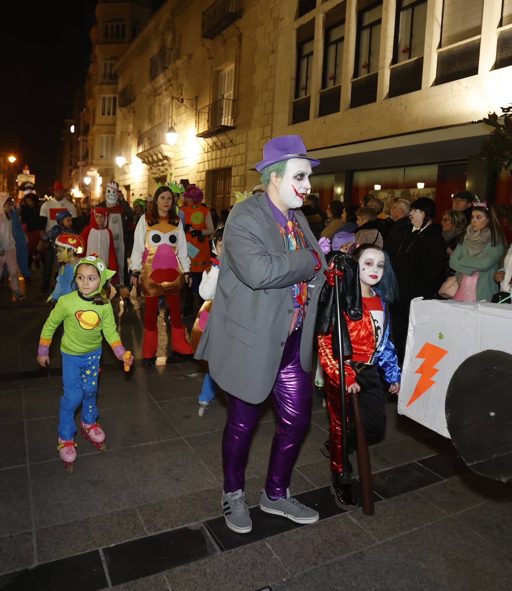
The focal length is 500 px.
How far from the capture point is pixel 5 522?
2881 mm

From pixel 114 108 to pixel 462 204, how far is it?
120 ft

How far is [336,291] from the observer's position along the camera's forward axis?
2.93 m

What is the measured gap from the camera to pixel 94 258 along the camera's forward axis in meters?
3.74

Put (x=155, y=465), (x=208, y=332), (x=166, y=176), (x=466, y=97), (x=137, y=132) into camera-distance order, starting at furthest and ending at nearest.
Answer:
(x=137, y=132) → (x=166, y=176) → (x=466, y=97) → (x=155, y=465) → (x=208, y=332)

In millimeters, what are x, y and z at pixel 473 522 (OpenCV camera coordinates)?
(1318, 1378, 3063)

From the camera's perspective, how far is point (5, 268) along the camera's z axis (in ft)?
37.2

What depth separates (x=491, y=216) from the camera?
5314 millimetres

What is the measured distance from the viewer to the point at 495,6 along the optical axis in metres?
8.97

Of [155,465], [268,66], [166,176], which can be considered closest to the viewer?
[155,465]

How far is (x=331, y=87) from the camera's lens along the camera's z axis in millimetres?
13422

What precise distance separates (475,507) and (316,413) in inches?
71.2

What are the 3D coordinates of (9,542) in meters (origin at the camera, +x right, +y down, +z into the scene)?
(-1.32, 1.32, 2.70)

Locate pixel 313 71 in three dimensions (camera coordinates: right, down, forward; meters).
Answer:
(1.60, -6.26, 13.97)

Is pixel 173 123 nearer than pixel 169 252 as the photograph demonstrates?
No

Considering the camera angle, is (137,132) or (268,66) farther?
(137,132)

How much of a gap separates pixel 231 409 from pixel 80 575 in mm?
1095

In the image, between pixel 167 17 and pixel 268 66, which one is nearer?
pixel 268 66

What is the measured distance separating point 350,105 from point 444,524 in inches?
452

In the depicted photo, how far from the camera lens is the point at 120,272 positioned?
9.68 meters

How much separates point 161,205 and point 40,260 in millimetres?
11555

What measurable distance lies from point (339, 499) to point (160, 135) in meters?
23.5

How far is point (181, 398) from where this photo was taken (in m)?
5.03
